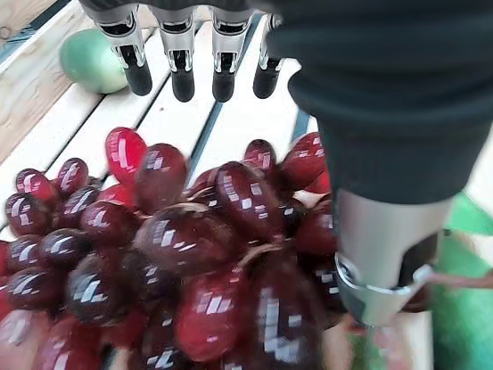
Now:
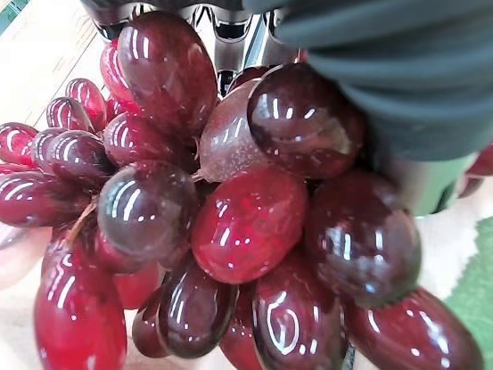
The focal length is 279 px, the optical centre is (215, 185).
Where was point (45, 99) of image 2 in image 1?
[7, 150]
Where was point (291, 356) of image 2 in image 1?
out of view
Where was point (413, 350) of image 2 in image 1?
out of view
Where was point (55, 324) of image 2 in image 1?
out of view
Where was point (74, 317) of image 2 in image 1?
out of view
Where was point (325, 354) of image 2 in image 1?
out of view
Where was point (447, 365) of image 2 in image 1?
out of view
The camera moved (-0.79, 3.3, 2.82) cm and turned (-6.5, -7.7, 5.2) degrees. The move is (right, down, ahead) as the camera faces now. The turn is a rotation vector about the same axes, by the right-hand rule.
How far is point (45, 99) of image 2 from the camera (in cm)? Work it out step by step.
Same point in image 1: (7, 150)
Lens distortion: small
With the camera's turn undone = (7, 150) rotated by (6.5, 7.7, -5.2) degrees = (54, 138)
Disparity in y = 138 - 99 = 39 px
Pixels from centre = 138 - 185 = -47 px
Depth = (focal length * move down - pixels from centre * move ahead) / disparity = (279 * 3.3 - (-47) * 2.82) / 39 = (920.7 - (-132.54)) / 39 = 1053.24 / 39 = 27.0 cm
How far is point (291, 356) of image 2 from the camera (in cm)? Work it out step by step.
Same point in image 1: out of view, so can't triangulate
Depth by eye ~ 6.2 cm
